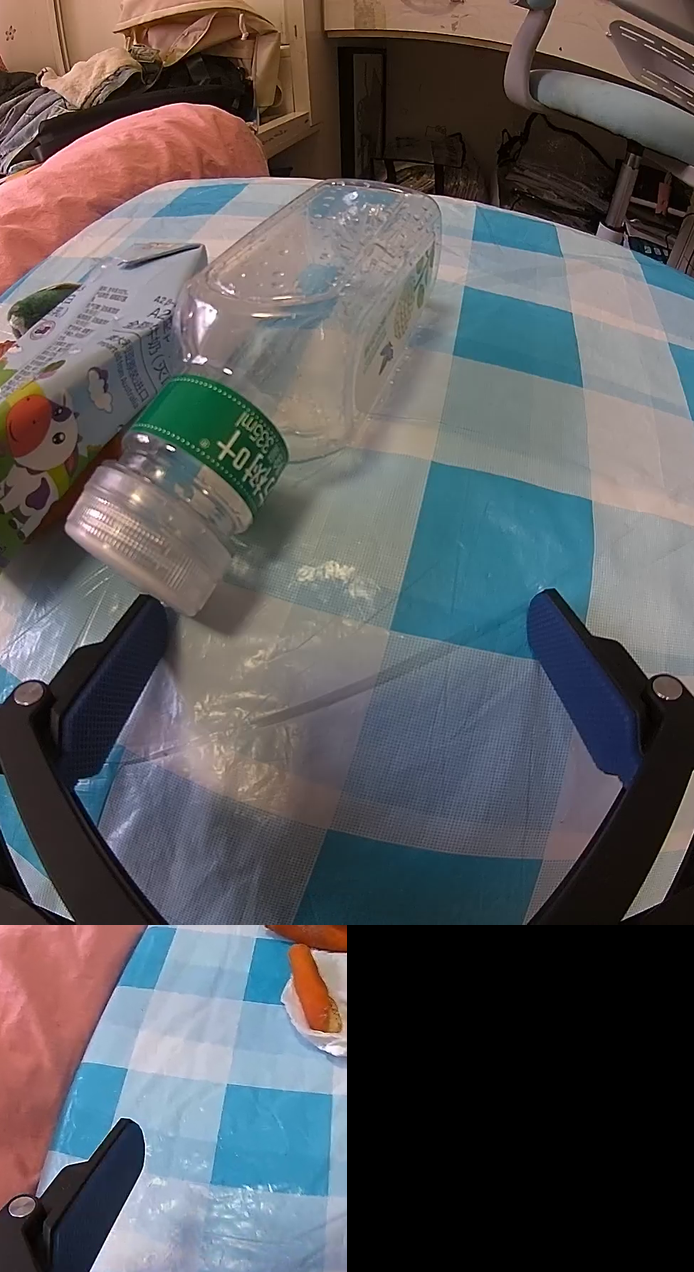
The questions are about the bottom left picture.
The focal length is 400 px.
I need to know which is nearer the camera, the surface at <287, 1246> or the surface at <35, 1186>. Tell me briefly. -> The surface at <287, 1246>, I think.
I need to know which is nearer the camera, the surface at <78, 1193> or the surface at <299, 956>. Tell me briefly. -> The surface at <78, 1193>, I think.
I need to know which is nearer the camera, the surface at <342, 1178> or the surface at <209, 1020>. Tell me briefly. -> The surface at <342, 1178>, I think.
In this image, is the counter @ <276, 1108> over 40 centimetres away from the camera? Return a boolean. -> false
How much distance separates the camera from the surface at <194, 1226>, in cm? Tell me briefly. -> The surface at <194, 1226> sits about 18.5 centimetres away.
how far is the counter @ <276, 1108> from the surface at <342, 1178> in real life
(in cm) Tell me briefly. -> Around 4.9 centimetres.
